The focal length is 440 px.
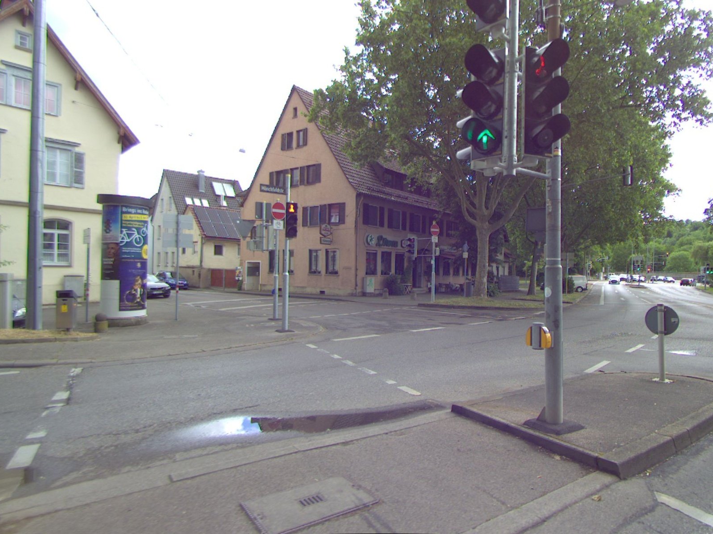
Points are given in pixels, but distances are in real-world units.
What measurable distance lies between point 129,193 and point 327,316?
759cm

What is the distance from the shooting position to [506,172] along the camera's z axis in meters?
3.84

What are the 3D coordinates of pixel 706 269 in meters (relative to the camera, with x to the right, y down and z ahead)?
(60.61, 0.30, 72.27)

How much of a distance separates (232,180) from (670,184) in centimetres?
4780

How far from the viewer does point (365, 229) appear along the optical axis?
29.0 metres

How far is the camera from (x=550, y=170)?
4.12m

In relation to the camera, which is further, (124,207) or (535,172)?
(124,207)

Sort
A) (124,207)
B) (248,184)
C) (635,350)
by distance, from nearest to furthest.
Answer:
(635,350) < (124,207) < (248,184)

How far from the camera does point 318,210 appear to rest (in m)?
30.0

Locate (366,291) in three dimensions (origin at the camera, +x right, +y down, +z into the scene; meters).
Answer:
(0.64, 1.53, 28.75)

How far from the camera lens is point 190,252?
135ft

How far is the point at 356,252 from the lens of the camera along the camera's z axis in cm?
2845

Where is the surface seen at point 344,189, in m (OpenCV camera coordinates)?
(-0.74, -4.85, 28.57)

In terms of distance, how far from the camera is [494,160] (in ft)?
12.0

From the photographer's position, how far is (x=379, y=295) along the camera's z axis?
26356mm

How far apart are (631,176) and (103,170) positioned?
29.5 meters

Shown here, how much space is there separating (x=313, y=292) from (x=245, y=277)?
9.17 m

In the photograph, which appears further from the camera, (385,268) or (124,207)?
(385,268)

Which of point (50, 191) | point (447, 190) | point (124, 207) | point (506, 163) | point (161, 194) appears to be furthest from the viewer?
point (161, 194)

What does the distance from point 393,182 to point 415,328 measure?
75.4ft

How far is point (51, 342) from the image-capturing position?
886cm

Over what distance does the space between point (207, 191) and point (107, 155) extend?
92.2 ft

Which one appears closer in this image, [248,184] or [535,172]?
[535,172]
